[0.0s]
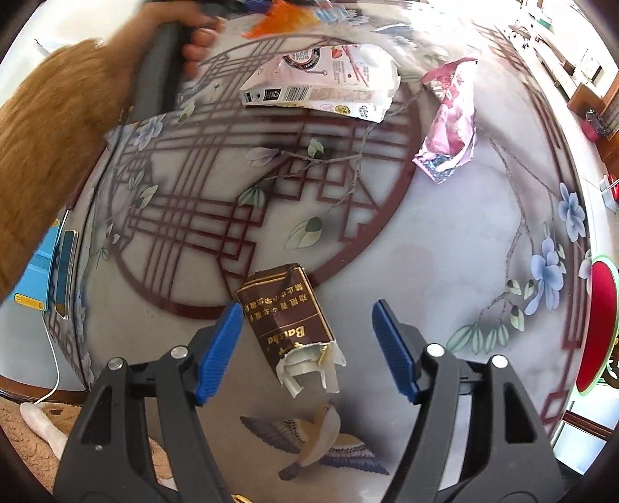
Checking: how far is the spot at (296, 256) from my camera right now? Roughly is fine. 7 inches
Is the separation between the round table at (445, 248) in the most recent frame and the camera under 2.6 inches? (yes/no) no
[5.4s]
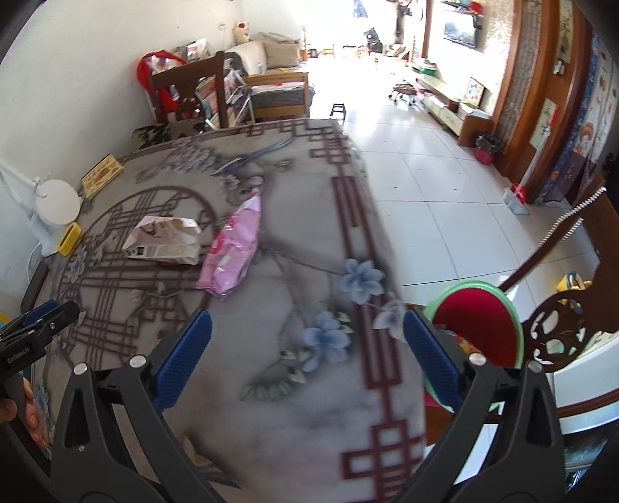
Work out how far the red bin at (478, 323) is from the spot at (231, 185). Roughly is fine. 23 inches
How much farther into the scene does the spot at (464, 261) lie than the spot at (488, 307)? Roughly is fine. 31 inches
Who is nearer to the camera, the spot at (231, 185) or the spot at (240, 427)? the spot at (240, 427)
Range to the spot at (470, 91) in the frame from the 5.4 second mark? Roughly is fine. 71 inches
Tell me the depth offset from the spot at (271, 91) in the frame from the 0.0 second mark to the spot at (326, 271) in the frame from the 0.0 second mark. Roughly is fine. -2 inches
